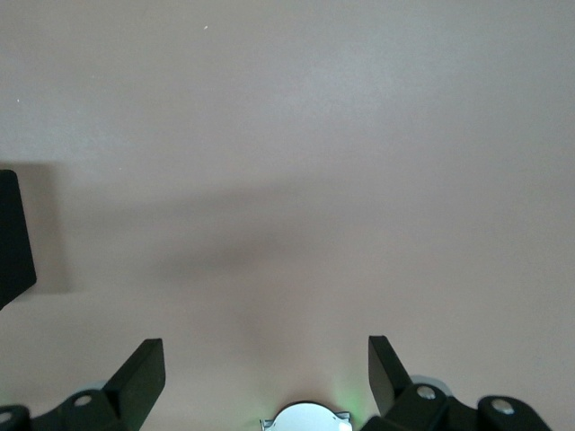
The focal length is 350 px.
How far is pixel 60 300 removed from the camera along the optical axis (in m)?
0.682

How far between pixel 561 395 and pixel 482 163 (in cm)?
50.8

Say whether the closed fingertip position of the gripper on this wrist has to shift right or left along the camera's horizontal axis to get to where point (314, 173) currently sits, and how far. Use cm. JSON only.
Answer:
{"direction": "right", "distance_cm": 5.3}

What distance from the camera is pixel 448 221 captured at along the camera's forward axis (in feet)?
2.007

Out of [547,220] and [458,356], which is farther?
[458,356]

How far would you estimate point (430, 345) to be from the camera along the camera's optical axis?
674mm

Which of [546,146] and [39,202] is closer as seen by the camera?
[546,146]

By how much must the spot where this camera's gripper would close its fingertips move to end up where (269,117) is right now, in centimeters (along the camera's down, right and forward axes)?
(-22.6, -2.2, 41.7)

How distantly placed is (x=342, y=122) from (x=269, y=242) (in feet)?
0.809

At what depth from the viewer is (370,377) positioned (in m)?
0.169

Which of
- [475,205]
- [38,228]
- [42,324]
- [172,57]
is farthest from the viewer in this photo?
[42,324]

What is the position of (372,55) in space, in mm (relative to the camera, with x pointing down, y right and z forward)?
(-258, 131, 550)

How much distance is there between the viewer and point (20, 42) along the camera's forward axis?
0.567 m

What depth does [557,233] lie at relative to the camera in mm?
608

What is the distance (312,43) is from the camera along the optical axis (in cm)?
55.0

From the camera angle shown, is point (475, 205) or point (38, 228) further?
point (38, 228)

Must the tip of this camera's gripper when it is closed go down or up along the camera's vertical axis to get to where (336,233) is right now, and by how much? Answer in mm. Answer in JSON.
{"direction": "up", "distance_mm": 31}

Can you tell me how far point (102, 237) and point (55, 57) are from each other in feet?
1.035

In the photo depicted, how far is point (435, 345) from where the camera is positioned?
67.4cm

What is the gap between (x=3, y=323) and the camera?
701 millimetres

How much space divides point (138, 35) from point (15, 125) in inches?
10.73

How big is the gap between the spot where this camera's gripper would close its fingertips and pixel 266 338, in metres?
0.553

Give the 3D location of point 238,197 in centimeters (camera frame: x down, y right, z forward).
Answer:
(-3.4, -9.1, 61.7)

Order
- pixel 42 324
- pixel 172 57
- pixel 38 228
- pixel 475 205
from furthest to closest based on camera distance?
pixel 42 324, pixel 38 228, pixel 475 205, pixel 172 57

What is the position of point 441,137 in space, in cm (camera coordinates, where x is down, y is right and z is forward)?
(-13.2, 25.3, 57.7)

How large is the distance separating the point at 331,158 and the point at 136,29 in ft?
1.249

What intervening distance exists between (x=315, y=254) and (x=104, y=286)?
0.414m
